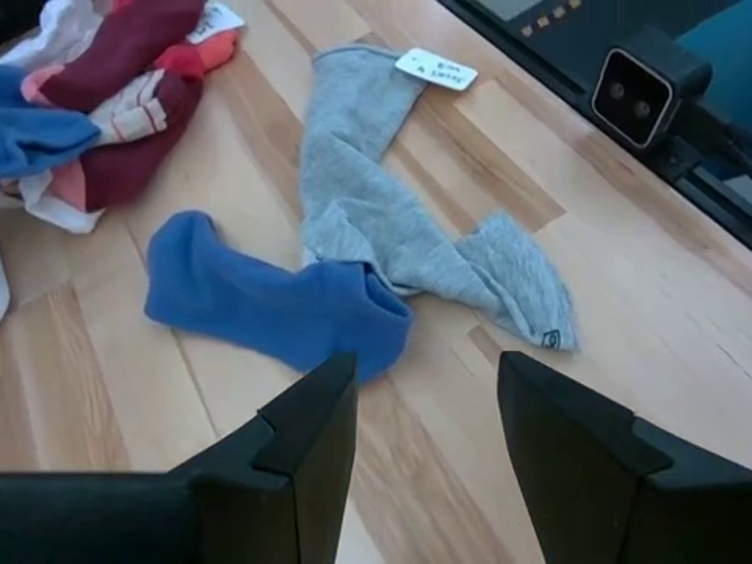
1. what correction lines the end effector up with the navy cloth at 10,138? horizontal and vertical
Aligning the claw with the navy cloth at 10,138 in the end effector's frame takes 21.3 cm left and 3.8 cm up.
2. Is the blue sock at 303,315 left or right of the gripper, and by how much?
In the left-right direction, the blue sock at 303,315 is displaced from the claw by 5.2 cm left.
3. Should the arm shift up or down, in the image from its camera, to be aimed at the paper tag at 420,63?
For the jaws to point directly at the paper tag at 420,63, the camera frame direction is up.
4. Does the light grey sock at 368,221 lie on the left-hand or right-hand side of the gripper?
Relative to my fingers, the light grey sock at 368,221 is on my left.
5. 25 cm forward along the gripper axis — would that still leave it short of the light grey sock at 368,221?
no
